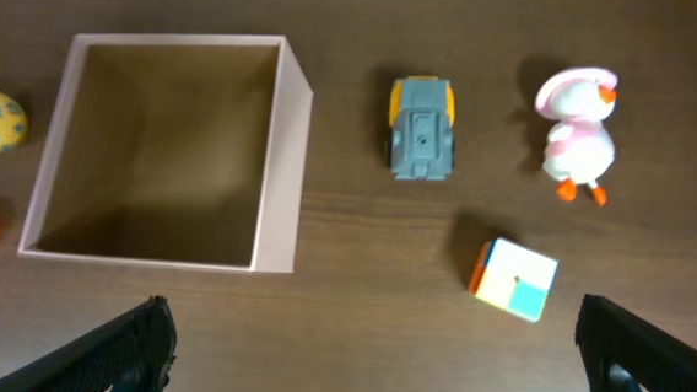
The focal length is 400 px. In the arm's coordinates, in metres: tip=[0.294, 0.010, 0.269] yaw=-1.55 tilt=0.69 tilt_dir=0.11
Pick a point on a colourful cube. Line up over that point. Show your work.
Colourful cube: pixel (514, 279)
Going straight down, the gripper lands at: (388, 292)
Offset right in the picture ≈ 0.100 m
Offset up in the picture ≈ 0.012 m
Picture right, in the arm's axes = (cos(yaw), sin(yaw)) = (cos(-1.55), sin(-1.55)) = (0.021, -1.000)
Picture up, in the arm's axes = (-sin(yaw), cos(yaw)) = (1.000, 0.021)
Move = offset right · picture right + offset up · picture up = 0.100 · (0.021, -1.000) + 0.012 · (1.000, 0.021) = (0.014, -0.100) m
New position = tip + move = (0.294, 0.010) + (0.014, -0.100) = (0.308, -0.090) m
Length of the move = √(0.014² + (-0.100)²) = 0.101 m
Lined up already (within 0.02 m)? 0.101 ≥ 0.02, so no
